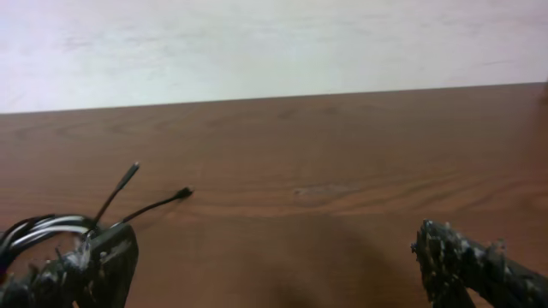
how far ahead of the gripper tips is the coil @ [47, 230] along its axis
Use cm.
17.2
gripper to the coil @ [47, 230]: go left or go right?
left
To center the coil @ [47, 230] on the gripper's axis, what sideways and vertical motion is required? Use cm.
left 25.3, down 13.7
